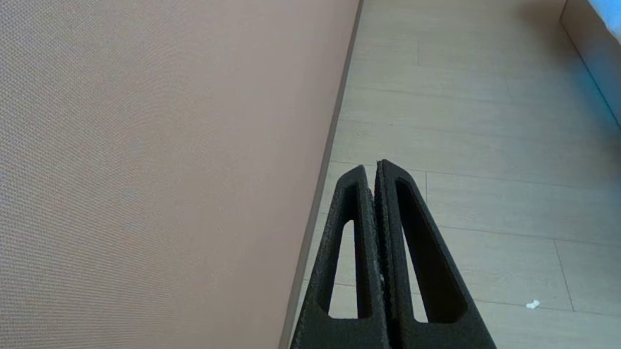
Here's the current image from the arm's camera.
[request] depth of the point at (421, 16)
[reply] ~193.8 cm
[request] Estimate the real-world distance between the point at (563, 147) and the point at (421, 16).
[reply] ~92.2 cm
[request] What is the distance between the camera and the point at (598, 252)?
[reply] ~99.4 cm
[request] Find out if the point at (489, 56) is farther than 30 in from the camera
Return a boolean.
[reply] True
